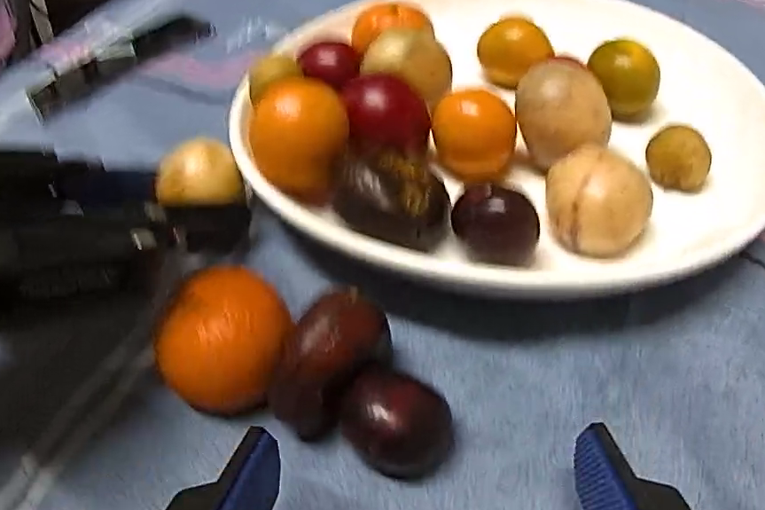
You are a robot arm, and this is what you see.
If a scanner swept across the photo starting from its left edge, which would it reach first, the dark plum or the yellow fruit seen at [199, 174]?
The yellow fruit.

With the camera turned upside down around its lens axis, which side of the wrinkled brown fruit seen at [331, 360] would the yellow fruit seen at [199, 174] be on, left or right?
Right.

